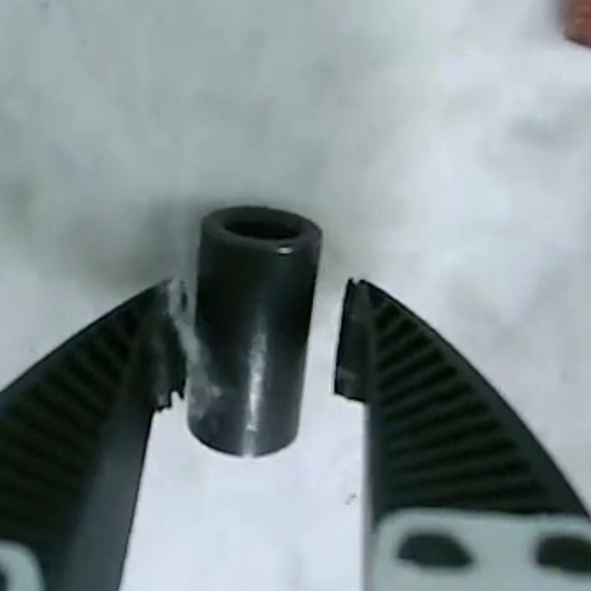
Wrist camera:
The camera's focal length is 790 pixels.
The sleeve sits 12 centimeters from the camera.
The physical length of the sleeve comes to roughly 4 centimeters.
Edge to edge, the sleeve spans 2 centimeters.
